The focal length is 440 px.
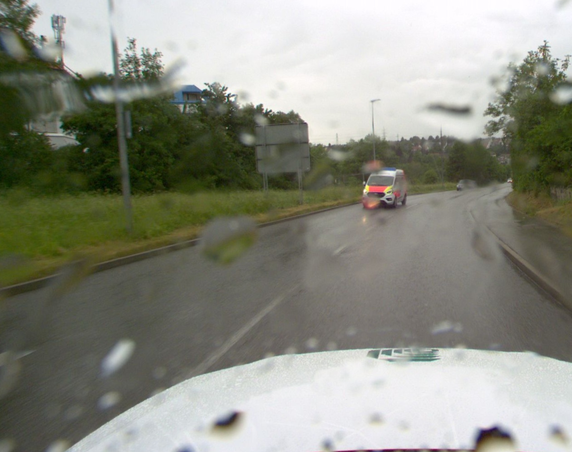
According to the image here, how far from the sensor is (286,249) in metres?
10.4

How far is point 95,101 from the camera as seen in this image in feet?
108

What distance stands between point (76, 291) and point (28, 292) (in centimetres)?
62

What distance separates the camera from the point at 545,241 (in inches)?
356

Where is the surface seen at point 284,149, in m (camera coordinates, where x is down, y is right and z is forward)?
(-3.99, 0.11, 23.69)

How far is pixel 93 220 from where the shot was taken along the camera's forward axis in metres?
10.5

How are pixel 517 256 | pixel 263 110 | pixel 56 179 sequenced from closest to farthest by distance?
pixel 517 256 < pixel 56 179 < pixel 263 110

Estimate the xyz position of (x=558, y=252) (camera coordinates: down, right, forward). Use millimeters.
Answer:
(555, 5300, 7705)

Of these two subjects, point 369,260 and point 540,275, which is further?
point 369,260

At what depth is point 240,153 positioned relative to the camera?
146 feet

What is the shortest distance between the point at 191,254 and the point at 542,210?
13.3 metres

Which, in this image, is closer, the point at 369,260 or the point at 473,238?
the point at 369,260

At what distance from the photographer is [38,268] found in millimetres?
8120

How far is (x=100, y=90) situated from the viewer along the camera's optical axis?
1369 inches

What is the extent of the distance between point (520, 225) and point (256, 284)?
971cm

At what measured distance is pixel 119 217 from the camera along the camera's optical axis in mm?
13277

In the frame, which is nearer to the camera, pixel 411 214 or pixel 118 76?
pixel 118 76

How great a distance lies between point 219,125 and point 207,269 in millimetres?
37466

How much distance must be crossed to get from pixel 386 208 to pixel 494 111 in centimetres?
1661

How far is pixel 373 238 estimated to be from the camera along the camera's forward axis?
12.1 metres

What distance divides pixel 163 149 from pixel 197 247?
23.7 meters

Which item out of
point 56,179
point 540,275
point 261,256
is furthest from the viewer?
point 56,179

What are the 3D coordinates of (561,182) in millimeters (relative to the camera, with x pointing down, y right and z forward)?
(-1646, 10975, 15523)
